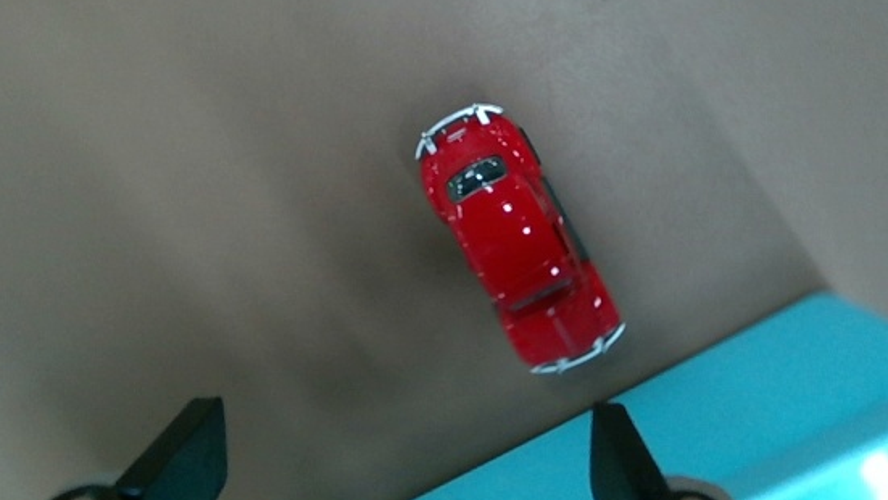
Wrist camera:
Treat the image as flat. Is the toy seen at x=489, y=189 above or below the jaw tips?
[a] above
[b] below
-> [a]
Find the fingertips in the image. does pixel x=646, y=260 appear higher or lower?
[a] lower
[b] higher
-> [b]
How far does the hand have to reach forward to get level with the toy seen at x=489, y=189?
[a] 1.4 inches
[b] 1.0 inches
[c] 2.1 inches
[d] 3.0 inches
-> [d]
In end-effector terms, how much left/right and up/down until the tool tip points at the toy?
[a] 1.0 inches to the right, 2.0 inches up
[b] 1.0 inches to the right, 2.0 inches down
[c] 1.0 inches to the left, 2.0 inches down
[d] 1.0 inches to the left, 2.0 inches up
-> [a]
